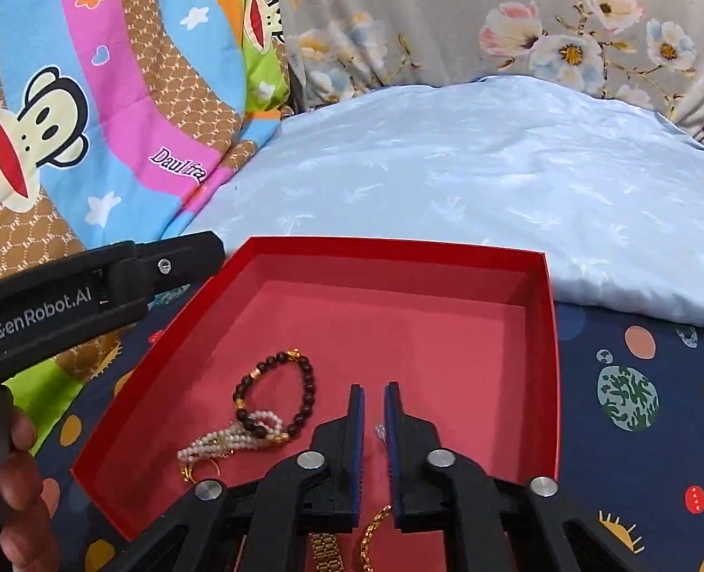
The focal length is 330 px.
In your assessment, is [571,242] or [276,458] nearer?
[276,458]

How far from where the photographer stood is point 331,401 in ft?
0.64

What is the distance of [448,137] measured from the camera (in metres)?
0.47

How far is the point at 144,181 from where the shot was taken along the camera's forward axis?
1.324ft

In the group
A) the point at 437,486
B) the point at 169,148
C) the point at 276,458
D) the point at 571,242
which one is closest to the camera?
the point at 437,486

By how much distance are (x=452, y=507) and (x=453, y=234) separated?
0.23 metres

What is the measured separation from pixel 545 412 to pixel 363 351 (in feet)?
0.41

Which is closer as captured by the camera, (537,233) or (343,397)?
(343,397)

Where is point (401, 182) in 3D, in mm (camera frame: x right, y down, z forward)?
(53, -115, 349)

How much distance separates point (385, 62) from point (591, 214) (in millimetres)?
833

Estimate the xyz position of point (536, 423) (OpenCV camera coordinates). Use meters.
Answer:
(0.092, 0.068, 0.136)

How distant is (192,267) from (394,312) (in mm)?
160

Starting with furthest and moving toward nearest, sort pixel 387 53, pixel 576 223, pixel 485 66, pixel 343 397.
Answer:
pixel 387 53 → pixel 485 66 → pixel 576 223 → pixel 343 397

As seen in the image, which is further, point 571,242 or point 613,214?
point 613,214

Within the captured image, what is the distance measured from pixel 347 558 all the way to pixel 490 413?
0.365ft

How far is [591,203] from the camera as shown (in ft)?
0.88

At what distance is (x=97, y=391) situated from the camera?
24.0 centimetres

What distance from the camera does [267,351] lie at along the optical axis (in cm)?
23.7

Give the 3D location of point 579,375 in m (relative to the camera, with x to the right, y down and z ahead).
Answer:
(0.144, 0.054, 0.168)

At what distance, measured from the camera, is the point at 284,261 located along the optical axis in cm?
28.3

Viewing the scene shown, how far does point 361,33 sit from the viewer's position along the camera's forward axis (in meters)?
0.76

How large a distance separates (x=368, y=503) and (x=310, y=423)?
2.38 inches

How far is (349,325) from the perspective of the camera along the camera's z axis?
9.55 inches
